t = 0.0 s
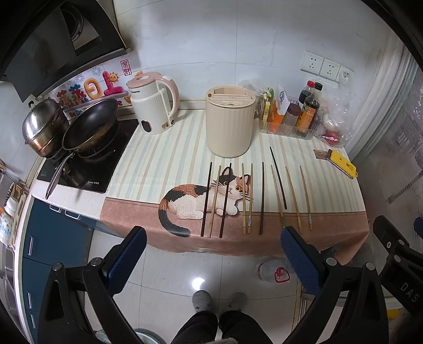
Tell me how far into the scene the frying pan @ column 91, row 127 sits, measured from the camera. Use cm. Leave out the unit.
53.1

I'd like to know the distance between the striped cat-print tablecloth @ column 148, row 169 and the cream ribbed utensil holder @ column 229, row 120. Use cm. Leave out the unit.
29.4

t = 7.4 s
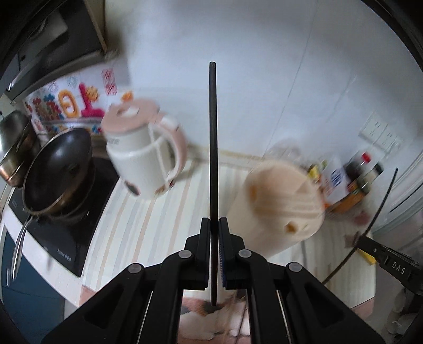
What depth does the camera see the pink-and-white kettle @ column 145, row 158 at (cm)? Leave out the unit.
31.3

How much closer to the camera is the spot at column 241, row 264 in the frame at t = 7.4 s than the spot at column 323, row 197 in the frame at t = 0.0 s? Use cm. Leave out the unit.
33.7

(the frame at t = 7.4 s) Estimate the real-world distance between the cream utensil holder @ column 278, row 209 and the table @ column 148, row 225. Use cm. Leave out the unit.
31.8

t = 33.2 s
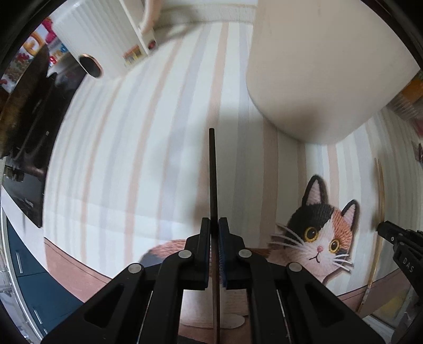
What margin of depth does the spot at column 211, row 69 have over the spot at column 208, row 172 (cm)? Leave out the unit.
2.5

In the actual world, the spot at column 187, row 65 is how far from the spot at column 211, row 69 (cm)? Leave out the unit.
3.7

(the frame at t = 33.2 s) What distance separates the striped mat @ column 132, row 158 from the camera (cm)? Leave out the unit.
16.5

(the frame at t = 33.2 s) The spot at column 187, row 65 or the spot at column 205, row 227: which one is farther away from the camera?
spot at column 187, row 65

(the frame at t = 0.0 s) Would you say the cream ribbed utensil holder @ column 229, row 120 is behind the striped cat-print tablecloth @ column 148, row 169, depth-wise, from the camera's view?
No

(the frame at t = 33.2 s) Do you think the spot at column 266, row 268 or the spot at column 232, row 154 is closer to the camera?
spot at column 266, row 268

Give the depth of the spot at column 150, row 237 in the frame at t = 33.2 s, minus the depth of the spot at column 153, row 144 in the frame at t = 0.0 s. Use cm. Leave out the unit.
-38.6

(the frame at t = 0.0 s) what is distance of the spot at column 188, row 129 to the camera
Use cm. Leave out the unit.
56.7

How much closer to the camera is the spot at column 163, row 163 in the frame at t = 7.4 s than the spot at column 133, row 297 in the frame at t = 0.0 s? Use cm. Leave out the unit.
50.7

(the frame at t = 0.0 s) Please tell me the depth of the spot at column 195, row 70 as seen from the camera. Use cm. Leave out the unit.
49.7

